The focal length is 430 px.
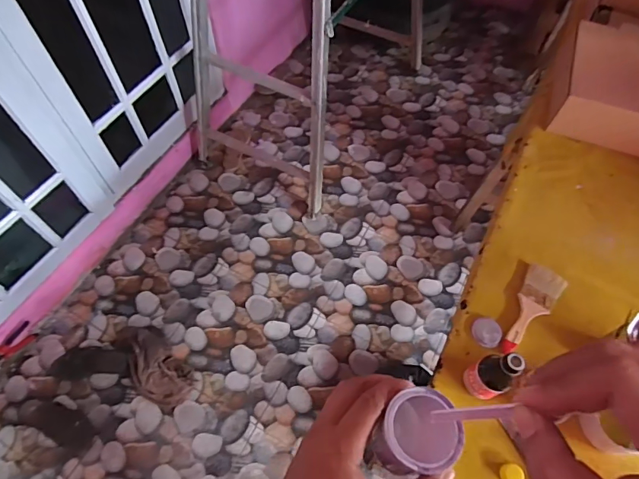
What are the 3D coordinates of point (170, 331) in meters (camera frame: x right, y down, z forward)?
(-0.500, 0.309, 1.433)

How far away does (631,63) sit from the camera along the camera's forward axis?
894 mm

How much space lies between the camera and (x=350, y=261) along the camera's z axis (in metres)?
1.584

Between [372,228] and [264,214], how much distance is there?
1.394ft

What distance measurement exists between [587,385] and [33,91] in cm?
130.1

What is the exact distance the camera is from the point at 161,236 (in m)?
1.610

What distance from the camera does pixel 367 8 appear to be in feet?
6.514

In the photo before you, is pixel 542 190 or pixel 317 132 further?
pixel 317 132

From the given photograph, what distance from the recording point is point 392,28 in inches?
80.02

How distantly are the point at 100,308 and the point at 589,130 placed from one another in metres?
1.518

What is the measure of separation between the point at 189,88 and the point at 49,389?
112.3 centimetres

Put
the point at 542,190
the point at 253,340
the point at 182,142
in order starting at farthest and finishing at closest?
1. the point at 182,142
2. the point at 253,340
3. the point at 542,190

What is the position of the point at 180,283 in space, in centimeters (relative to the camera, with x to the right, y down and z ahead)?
(-49.6, 15.9, 153.0)

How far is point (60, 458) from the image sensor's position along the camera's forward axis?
1252 mm

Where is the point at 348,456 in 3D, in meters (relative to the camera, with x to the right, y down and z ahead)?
(0.020, 0.148, 0.292)

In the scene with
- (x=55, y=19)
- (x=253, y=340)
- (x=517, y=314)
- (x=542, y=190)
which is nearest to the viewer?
(x=517, y=314)

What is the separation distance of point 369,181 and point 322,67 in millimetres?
636

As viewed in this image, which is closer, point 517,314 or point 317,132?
point 517,314

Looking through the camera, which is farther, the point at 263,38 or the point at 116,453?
the point at 263,38

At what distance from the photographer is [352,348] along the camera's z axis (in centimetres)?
143.4

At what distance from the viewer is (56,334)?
1.429 m

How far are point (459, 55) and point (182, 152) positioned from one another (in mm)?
1462

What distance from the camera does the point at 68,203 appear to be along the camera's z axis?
4.283 feet
